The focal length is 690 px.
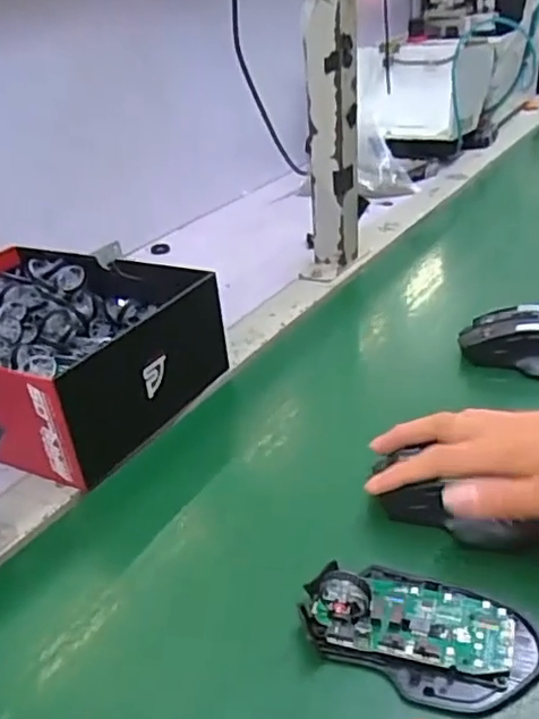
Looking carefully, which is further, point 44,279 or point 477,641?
point 44,279

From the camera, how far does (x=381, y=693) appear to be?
0.31 metres

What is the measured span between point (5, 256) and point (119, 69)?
32.1 cm

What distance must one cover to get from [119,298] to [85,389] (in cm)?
8.8

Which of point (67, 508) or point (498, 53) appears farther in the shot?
point (498, 53)

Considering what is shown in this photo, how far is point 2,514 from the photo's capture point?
0.46 m

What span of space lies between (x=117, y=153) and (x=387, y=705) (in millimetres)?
796

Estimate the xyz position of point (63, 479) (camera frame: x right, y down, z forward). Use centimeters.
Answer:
(-14.3, 8.5, 47.5)

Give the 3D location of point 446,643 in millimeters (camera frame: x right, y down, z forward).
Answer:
(87, 139, 325)

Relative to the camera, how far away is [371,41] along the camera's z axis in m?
1.24

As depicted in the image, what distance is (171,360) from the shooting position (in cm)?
59.0

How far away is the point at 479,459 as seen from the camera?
1.267ft

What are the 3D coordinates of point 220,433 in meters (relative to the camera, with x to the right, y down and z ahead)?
(-0.038, 0.059, 0.529)

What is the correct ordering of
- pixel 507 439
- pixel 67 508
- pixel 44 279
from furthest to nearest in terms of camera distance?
pixel 44 279 > pixel 67 508 > pixel 507 439

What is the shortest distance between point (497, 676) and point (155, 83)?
79.8cm

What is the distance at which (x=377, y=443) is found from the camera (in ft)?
1.48

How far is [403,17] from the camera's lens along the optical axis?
4.491ft

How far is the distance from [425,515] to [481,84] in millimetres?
1013

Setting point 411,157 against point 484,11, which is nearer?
point 411,157

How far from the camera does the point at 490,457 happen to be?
1.256 ft

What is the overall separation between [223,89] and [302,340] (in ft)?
1.50

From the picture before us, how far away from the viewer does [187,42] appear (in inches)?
34.44

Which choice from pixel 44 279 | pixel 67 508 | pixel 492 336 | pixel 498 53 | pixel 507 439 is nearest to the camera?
pixel 507 439
